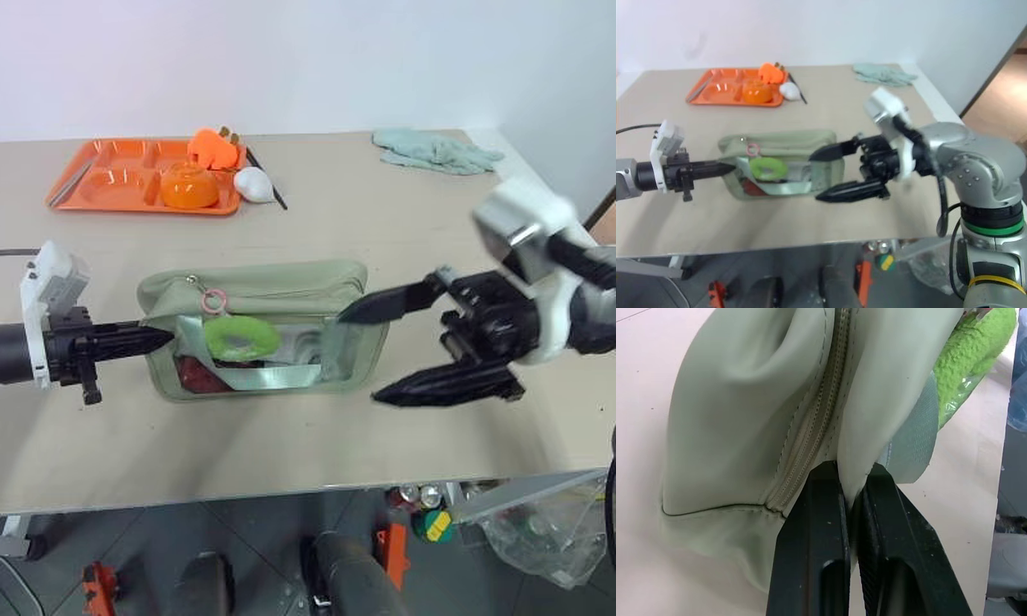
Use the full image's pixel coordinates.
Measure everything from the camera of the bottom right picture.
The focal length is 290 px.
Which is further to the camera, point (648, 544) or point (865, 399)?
point (648, 544)

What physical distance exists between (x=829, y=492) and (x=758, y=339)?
47 millimetres

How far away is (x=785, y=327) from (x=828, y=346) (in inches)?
0.56

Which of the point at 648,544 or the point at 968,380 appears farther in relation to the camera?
the point at 648,544

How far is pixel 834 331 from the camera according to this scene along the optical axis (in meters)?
0.083

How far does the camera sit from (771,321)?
81mm

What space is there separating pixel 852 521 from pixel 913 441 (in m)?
0.047

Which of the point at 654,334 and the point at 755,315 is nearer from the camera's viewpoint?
the point at 755,315

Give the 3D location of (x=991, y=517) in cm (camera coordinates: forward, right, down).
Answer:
(24.4, 14.2, 4.7)

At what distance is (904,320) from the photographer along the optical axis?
70 millimetres

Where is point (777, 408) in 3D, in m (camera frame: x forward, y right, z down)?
(0.089, -0.013, -0.017)

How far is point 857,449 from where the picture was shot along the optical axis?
7.3cm

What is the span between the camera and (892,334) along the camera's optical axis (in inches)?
2.76

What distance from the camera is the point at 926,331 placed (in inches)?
2.80

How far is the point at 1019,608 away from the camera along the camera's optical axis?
1.223 ft

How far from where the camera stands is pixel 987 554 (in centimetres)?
22.1
